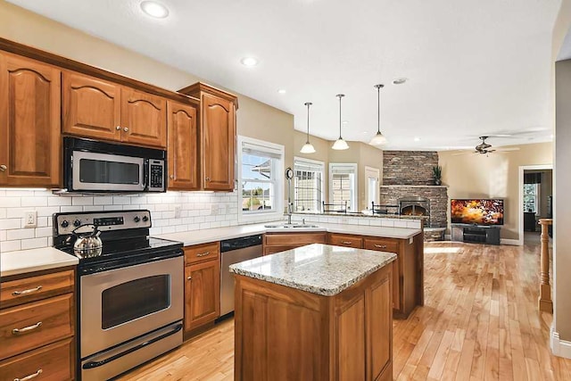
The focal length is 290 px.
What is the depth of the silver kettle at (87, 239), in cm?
220.5
